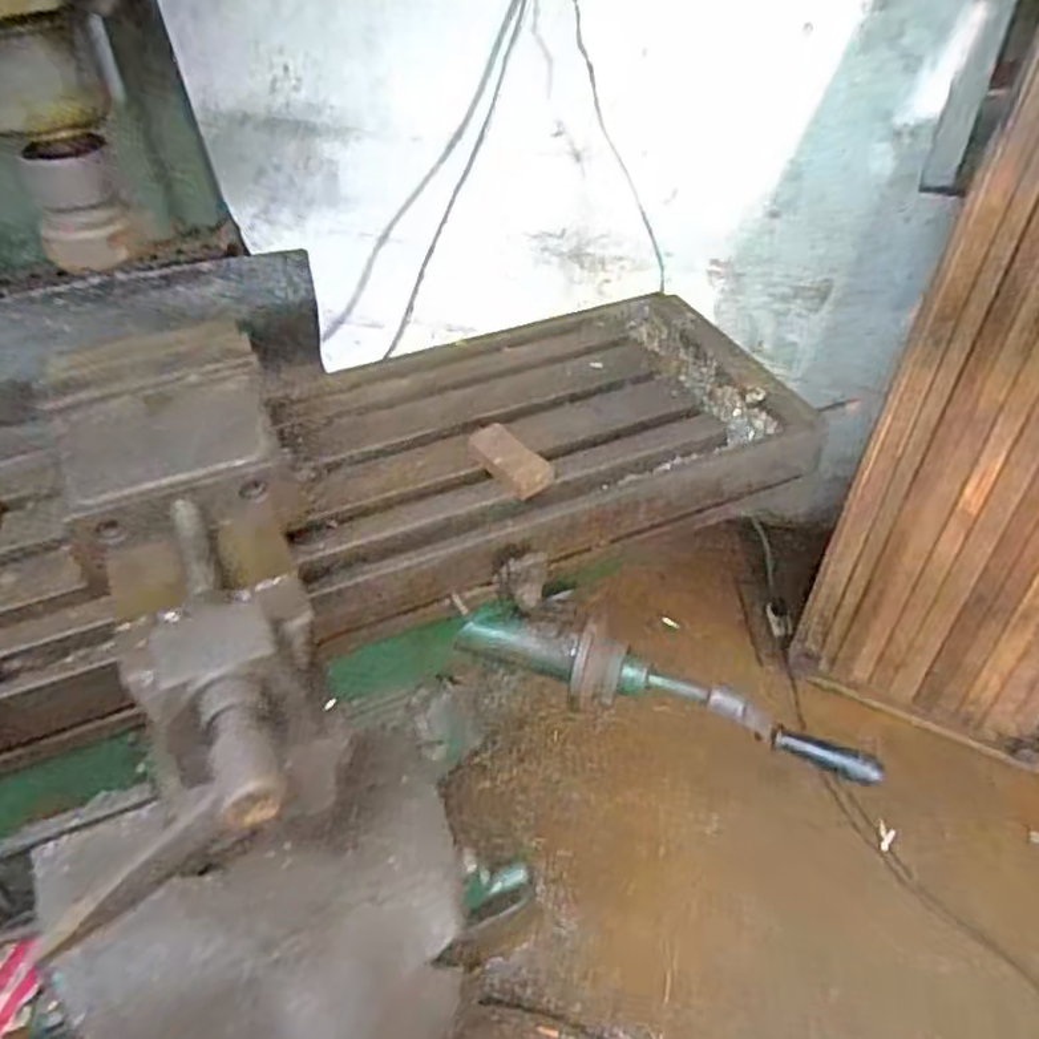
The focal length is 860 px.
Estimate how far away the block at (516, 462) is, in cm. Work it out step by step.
Edge pixels: (475, 430), (545, 490)
Real size ≈ 7.4 cm
Size in pixels = √((545 - 475)² + (490 - 430)²) = 92 px
Distance = focal length × real size / size in pixels = 860 × 7.4 / 92 = 69.2 cm
